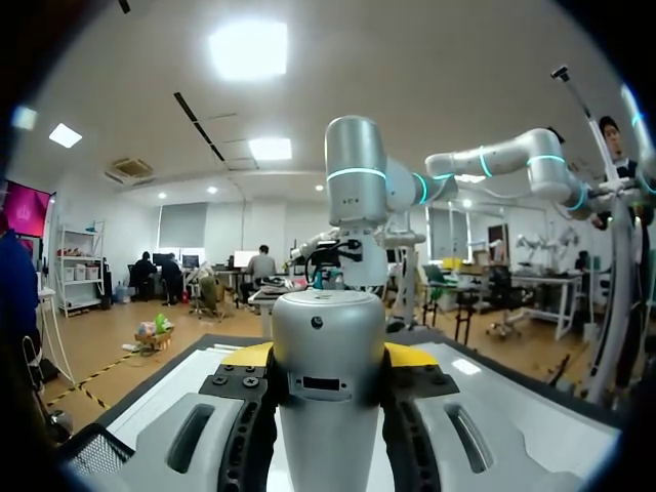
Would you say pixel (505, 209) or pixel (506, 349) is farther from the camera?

pixel (505, 209)

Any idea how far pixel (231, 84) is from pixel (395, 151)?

2.5 meters

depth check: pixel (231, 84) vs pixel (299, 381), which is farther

pixel (231, 84)

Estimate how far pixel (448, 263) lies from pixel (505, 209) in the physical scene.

2.2 meters

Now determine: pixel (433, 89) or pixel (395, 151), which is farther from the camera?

pixel (395, 151)

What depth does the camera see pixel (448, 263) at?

4.3 meters

